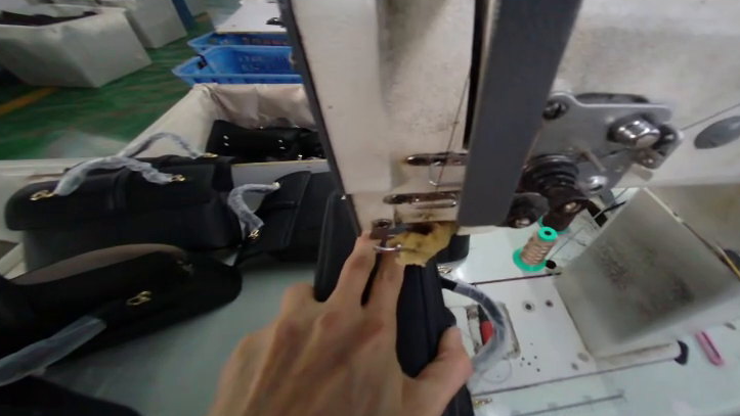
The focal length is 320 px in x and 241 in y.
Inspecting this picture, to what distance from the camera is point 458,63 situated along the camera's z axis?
0.258ft

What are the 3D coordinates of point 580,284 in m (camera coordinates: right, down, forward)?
(0.320, 0.161, 0.466)

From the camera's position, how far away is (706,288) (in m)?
0.239

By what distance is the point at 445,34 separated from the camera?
0.239 feet

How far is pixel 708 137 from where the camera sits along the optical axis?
9.2 centimetres

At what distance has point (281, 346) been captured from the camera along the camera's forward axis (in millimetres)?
185

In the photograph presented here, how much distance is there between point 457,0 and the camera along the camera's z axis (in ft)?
0.219

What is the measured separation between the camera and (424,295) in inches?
9.28

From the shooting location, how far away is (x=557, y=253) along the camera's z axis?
1.921 ft

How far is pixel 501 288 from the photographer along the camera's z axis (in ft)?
1.884
